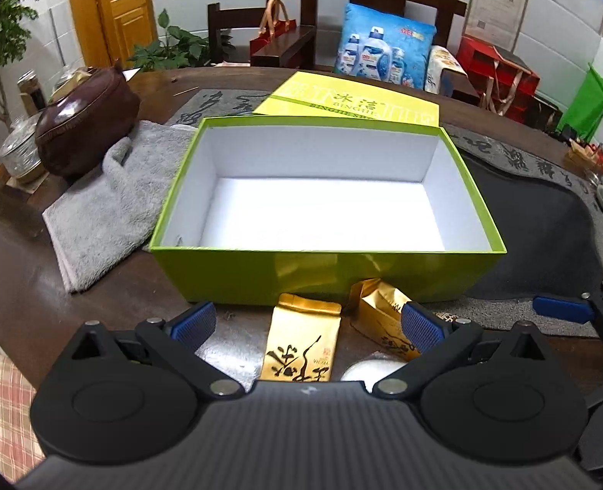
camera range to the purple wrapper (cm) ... Not in frame.
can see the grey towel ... Yep.
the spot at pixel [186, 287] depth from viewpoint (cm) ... 24.0
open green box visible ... Yep.
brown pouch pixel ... [85, 118]
